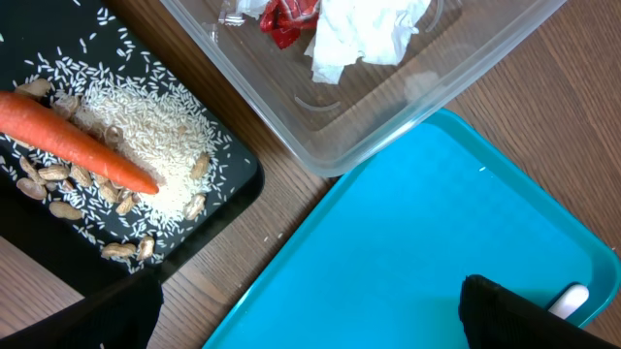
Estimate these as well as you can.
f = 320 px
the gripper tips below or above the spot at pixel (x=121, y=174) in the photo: Below
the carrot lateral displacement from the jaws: Left 20.2 cm
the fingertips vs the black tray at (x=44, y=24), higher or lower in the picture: Lower
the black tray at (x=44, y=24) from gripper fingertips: 28.7 cm
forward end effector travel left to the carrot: 14.8 cm
